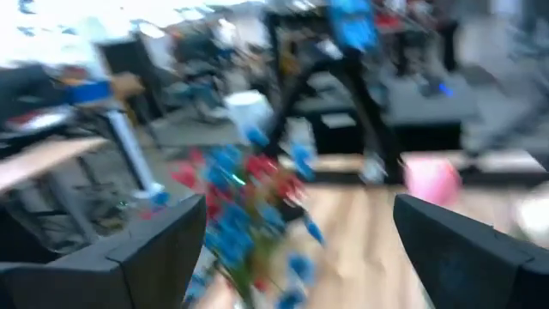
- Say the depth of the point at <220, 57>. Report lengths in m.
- Approximately 4.310 metres.
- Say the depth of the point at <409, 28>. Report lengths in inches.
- Approximately 114.3 inches.
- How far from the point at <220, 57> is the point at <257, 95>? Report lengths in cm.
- Approximately 138.7 centimetres.
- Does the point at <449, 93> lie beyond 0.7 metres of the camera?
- Yes.
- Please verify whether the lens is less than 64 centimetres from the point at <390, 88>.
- No.
